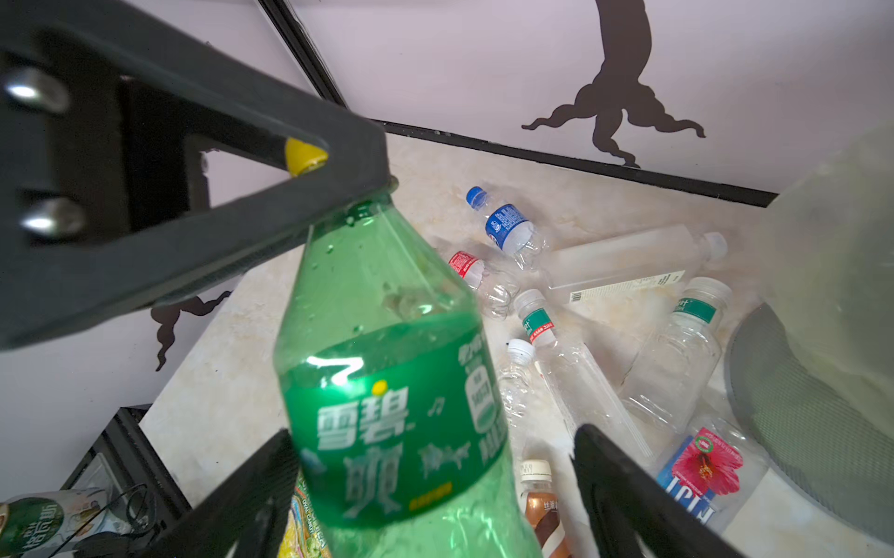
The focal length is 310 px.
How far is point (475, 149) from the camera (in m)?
0.597
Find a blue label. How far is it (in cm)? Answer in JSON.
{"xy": [507, 217], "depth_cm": 44.1}
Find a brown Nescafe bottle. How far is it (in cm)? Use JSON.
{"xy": [541, 508], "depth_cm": 31.1}
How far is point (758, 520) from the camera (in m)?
0.290
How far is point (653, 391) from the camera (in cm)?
31.2
